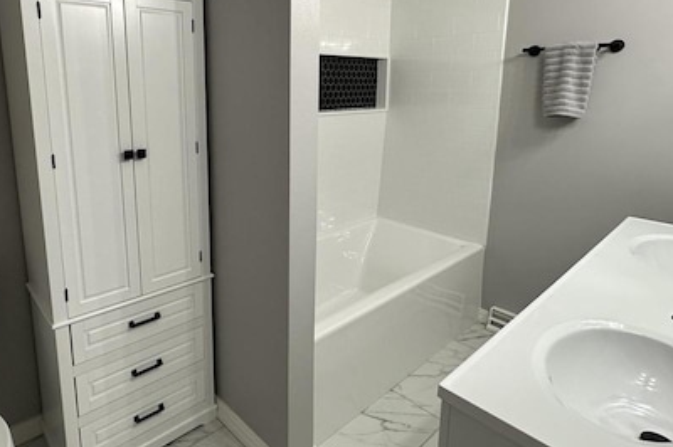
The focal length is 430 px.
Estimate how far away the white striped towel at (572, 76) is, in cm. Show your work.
Endpoints: (571, 43), (571, 119)
Actual size ≈ 38.0 cm
Size in pixels = 119 − 43 = 76 px
Distance = focal length × actual size ÷ size in pixels = 430 × 38.0 ÷ 76 = 215.0 cm
